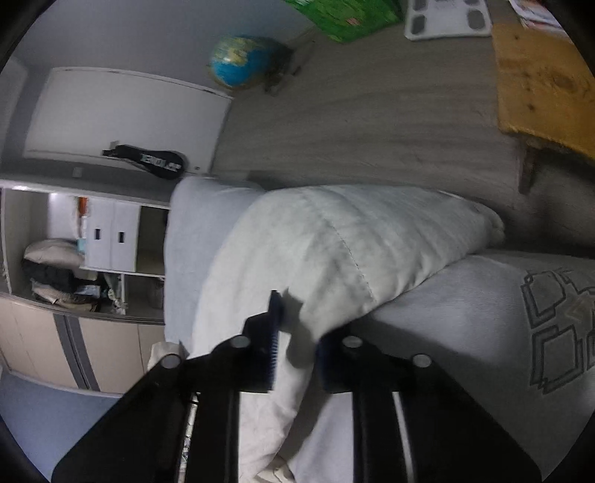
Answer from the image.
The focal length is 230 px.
What's the camera depth reading for the point at (447, 152) (cm)?
=> ~40.5 cm
What's the distance to the point at (268, 81) from the camera position (cm)?
=> ~107.5 cm
Has the point at (260, 75) got more than 40 cm of space between it and the camera? Yes or no?
=> yes
Say whether the point at (195, 263) is located less than 20 cm from the camera that shot this. Yes or no?
=> no
Is the point at (147, 296) or is the point at (258, 158) the farther one from the camera?
=> the point at (147, 296)
What's the range from the camera to the point at (207, 159) (cm)?
=> ~181.4 cm
